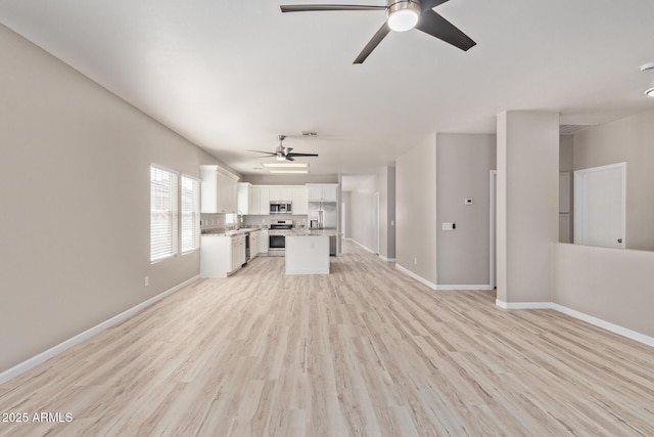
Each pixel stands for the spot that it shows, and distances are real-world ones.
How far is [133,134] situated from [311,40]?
2.93 m

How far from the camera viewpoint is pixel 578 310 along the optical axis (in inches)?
155

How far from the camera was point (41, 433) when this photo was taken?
1.81 metres

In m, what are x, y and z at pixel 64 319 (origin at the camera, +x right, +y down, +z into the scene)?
(-2.54, 0.98, 2.94)

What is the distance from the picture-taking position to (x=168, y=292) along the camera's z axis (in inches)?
197

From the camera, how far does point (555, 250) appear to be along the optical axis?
429cm

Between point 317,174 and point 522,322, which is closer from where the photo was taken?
point 522,322

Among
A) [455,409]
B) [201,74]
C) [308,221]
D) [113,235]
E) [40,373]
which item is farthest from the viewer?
[308,221]

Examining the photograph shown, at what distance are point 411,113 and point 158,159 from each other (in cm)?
391

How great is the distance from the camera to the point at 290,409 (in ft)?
6.67

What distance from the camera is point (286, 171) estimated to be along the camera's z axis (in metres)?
8.64

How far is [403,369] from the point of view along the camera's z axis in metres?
2.57

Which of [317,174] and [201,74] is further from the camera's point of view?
[317,174]

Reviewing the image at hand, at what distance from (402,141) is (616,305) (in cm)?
398

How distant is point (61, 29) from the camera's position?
94.4 inches

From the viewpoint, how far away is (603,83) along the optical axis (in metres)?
3.39

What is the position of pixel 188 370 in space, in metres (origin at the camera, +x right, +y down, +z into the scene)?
(-1.16, 1.28, 2.56)

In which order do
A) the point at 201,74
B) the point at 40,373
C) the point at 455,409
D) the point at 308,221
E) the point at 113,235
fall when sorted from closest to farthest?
1. the point at 455,409
2. the point at 40,373
3. the point at 201,74
4. the point at 113,235
5. the point at 308,221

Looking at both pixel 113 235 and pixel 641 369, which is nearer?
pixel 641 369

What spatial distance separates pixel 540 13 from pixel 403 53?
3.33 ft

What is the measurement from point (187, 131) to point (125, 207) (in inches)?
75.7

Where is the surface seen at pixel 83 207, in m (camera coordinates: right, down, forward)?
(-2.56, -0.12, 3.19)

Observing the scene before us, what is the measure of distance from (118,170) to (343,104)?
2944 mm
